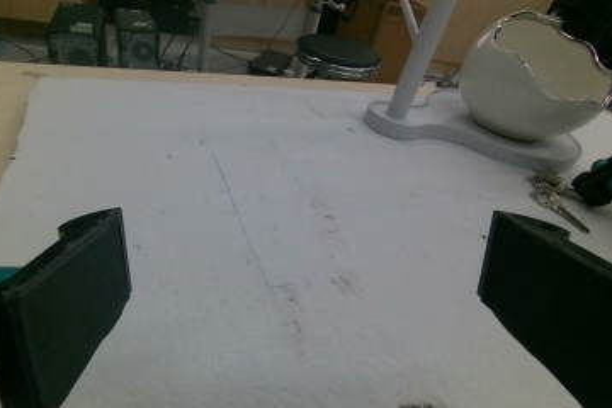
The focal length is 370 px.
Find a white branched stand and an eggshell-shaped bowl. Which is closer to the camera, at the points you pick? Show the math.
White branched stand: at (436, 119), depth ≈ 38.9 cm
Eggshell-shaped bowl: at (538, 87), depth ≈ 32.8 cm
Depths: 32.8 < 38.9
Closer to the camera: eggshell-shaped bowl
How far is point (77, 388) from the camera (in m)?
0.138
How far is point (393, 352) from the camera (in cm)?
17.7
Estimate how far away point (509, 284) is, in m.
0.083
